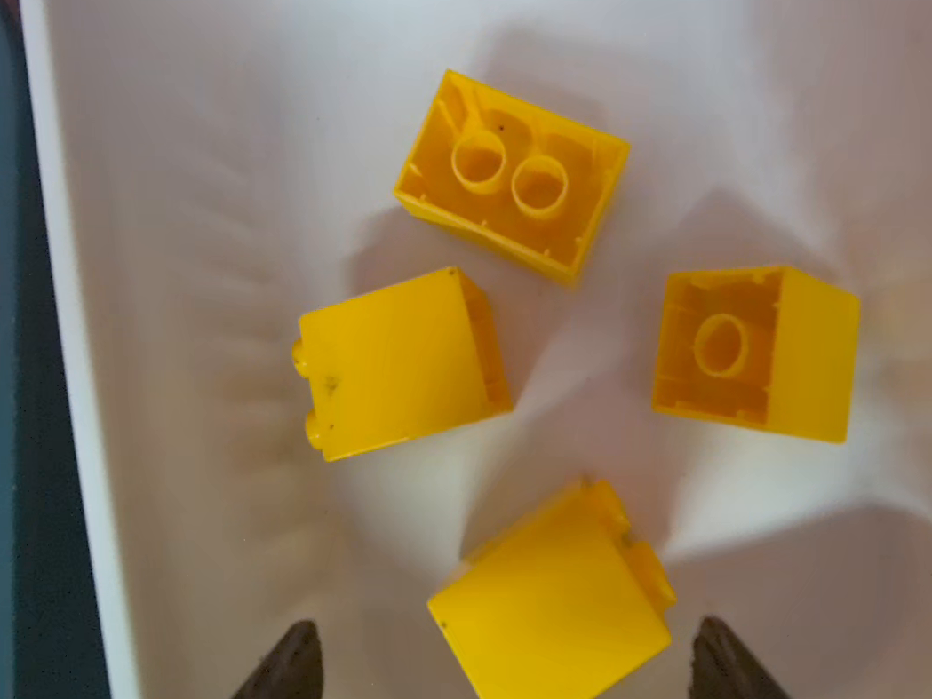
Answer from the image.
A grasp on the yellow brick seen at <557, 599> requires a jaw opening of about 4.5 cm.
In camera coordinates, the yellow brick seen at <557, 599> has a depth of 12.0 cm.
